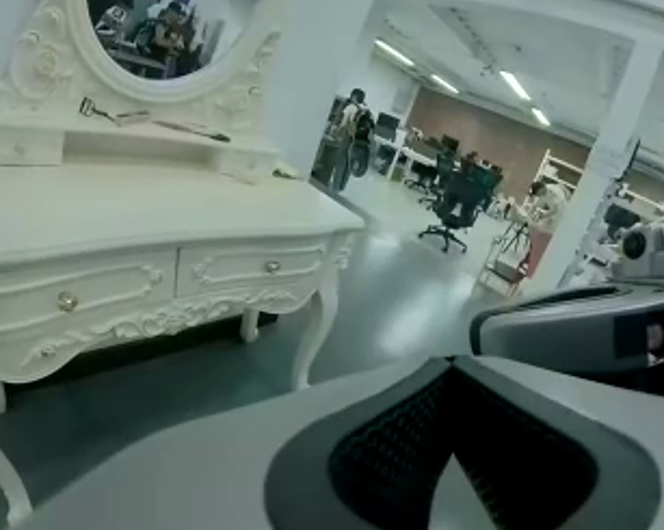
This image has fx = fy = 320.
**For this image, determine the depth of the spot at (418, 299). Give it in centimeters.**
Approx. 219.8 cm.

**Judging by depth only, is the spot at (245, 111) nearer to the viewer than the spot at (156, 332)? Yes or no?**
No.

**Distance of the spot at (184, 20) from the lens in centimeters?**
Approx. 69.9 cm.

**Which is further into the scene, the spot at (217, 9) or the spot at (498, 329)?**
The spot at (217, 9).

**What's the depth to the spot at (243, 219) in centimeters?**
Approx. 69.5 cm.

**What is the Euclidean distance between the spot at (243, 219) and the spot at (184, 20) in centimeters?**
Approx. 54.0 cm.

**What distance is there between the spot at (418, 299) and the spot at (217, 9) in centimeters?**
Approx. 195.3 cm.

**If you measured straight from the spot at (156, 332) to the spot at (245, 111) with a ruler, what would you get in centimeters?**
Approx. 61.0 cm.

